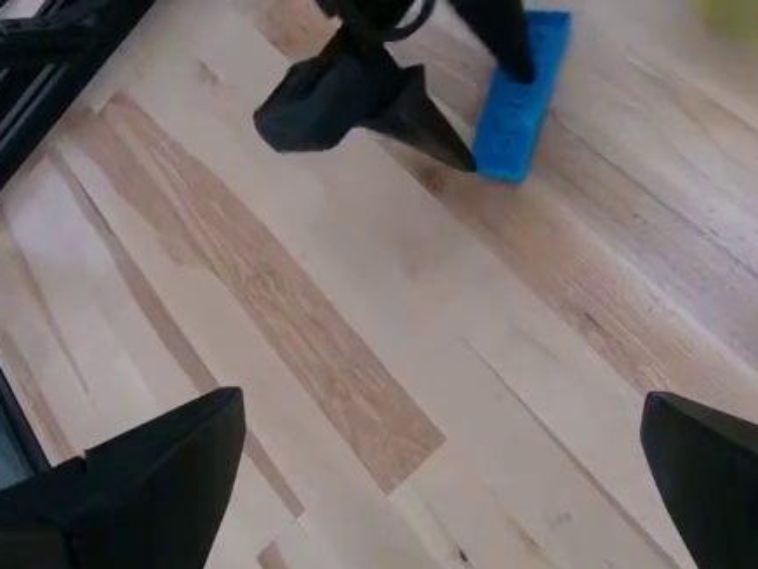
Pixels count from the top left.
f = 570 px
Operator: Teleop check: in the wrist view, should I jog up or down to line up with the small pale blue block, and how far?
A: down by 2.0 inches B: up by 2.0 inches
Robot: B
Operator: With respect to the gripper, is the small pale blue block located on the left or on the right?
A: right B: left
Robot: A
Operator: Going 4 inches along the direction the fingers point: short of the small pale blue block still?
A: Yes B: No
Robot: A
